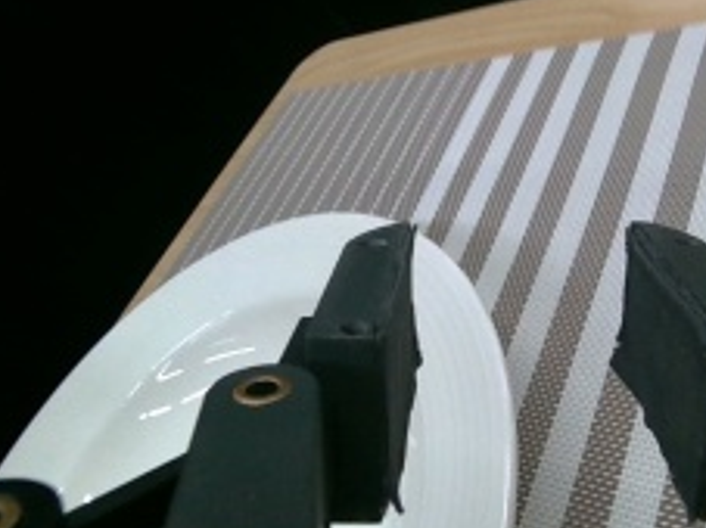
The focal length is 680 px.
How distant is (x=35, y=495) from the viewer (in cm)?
6.6

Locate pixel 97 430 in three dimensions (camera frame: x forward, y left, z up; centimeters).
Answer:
(26.3, 9.0, -6.0)

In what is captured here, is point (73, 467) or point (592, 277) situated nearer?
point (592, 277)

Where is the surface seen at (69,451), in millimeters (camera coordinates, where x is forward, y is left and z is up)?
(262, 99, -67)

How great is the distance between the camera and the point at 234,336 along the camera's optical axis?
0.830 ft

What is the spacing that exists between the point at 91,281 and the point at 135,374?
72.8cm

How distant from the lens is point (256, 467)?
64 millimetres

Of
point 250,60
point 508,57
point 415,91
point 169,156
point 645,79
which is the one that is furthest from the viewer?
point 250,60

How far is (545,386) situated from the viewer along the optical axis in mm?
188

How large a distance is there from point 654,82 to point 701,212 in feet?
0.223

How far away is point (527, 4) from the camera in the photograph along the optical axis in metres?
0.318

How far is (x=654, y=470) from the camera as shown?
15.5cm

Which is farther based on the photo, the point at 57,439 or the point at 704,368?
the point at 57,439

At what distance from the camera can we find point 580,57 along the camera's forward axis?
0.267 meters

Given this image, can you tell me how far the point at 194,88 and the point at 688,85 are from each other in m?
0.882

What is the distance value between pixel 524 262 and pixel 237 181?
0.210m

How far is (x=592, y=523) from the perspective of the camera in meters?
0.158

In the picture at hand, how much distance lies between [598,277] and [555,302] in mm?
15

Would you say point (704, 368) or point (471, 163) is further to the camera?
point (471, 163)

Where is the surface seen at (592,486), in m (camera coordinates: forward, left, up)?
(0.163, -0.060, -0.056)

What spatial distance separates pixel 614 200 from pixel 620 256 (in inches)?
0.95

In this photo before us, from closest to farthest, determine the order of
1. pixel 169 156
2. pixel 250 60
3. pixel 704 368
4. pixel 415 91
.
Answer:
pixel 704 368 → pixel 415 91 → pixel 169 156 → pixel 250 60

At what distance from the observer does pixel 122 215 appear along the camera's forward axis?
0.964m
